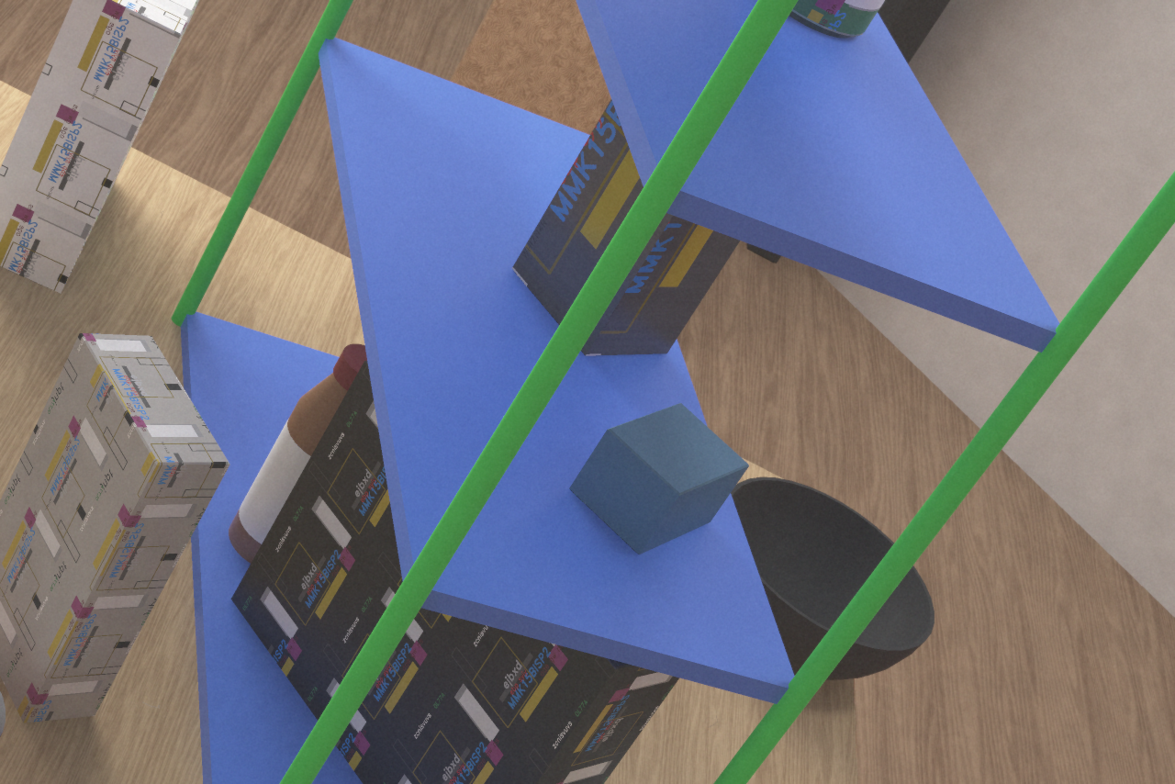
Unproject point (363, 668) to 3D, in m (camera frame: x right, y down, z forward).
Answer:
(-0.094, 0.116, 0.924)

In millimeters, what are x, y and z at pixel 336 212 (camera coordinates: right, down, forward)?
(-398, -285, 3485)

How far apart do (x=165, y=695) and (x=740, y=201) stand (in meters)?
0.453

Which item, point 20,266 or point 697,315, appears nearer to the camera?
point 20,266

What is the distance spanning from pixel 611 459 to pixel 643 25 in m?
0.202

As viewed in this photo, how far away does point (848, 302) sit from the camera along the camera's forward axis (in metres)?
4.195

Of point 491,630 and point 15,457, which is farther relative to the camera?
point 15,457

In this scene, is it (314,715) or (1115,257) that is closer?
(1115,257)

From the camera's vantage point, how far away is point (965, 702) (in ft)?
10.706

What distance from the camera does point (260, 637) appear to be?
1165 millimetres

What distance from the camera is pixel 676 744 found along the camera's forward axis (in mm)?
1293

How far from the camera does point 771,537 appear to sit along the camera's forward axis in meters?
1.476

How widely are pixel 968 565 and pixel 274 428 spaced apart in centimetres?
243.7

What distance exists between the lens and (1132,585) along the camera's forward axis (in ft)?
12.618

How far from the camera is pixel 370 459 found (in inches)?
43.30

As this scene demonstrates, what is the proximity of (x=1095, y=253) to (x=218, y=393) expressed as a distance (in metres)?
2.787

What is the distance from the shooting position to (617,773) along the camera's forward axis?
1.245 m
